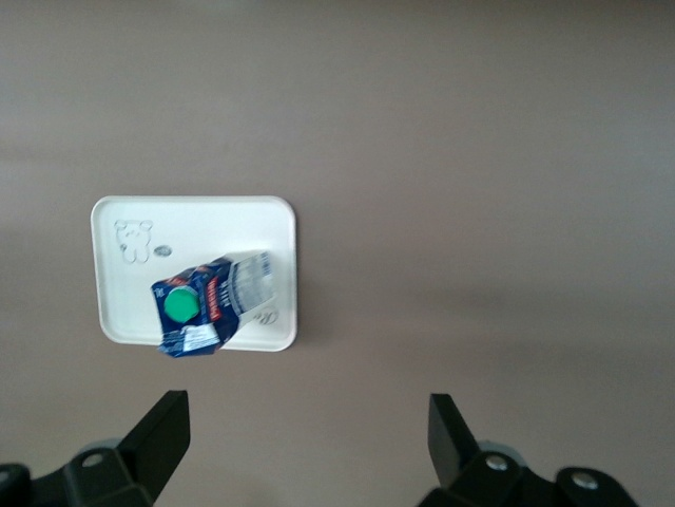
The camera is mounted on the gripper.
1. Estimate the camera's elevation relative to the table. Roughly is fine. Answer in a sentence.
It's 56 centimeters up.
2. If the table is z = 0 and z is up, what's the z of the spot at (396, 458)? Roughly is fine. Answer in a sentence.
Its height is 0 centimeters.
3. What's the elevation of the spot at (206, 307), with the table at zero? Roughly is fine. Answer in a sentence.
Its height is 19 centimeters.
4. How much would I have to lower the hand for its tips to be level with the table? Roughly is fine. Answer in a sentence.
The tips are 41 centimeters up.
